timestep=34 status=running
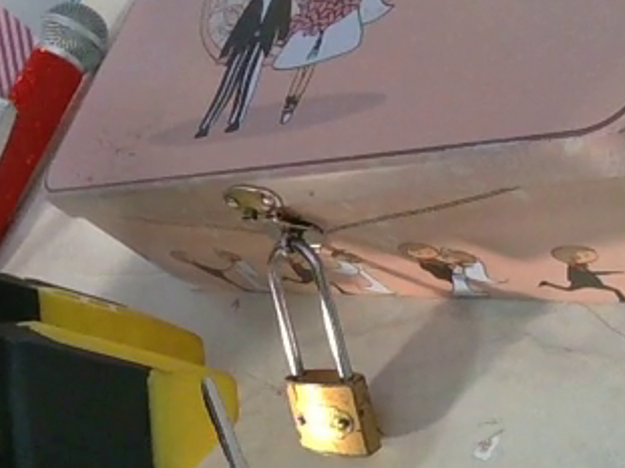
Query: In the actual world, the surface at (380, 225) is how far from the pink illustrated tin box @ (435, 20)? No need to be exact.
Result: 60 millimeters
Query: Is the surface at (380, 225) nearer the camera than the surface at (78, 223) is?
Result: yes
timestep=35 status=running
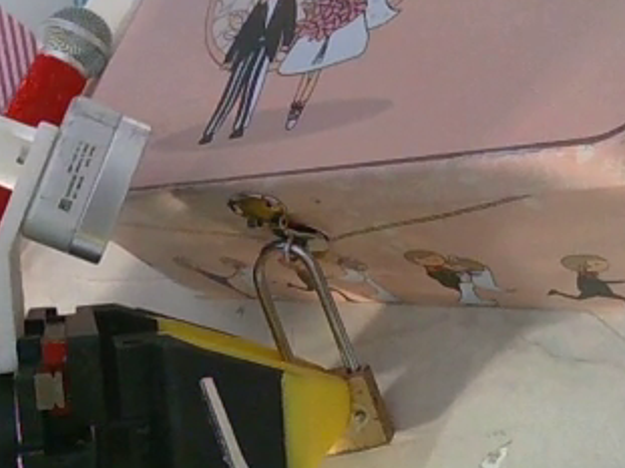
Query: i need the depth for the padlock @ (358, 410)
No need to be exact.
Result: 255 millimeters
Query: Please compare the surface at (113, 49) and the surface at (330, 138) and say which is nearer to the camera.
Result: the surface at (330, 138)
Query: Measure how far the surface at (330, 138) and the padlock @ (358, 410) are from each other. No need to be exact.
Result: 91 millimeters
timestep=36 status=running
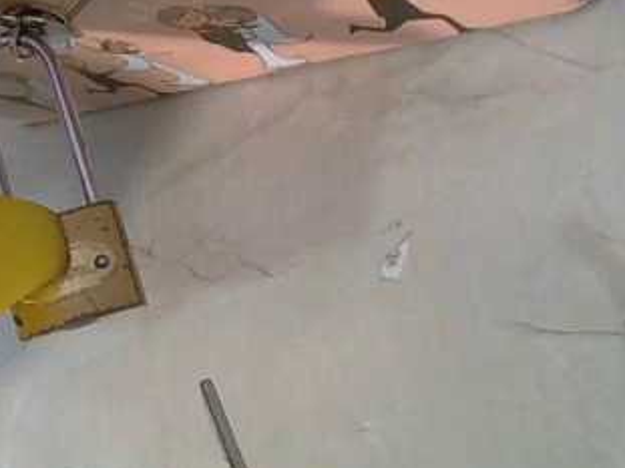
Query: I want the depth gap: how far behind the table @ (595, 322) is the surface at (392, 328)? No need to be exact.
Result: 28 millimeters
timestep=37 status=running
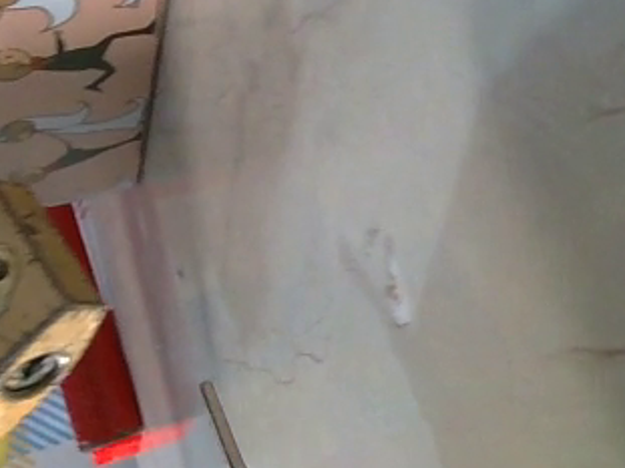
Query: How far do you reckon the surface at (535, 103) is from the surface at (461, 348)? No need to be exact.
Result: 32 millimeters
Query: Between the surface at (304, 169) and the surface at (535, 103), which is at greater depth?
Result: the surface at (304, 169)
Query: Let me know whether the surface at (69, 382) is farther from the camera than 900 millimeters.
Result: no
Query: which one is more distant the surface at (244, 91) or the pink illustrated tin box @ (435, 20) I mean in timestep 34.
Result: the surface at (244, 91)
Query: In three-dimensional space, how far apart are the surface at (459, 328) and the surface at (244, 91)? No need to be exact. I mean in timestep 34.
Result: 106 millimeters
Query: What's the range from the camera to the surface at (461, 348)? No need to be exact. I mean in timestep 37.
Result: 88 millimeters
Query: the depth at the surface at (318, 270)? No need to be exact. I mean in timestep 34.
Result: 255 millimeters
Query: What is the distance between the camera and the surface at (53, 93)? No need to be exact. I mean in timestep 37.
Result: 182 millimeters
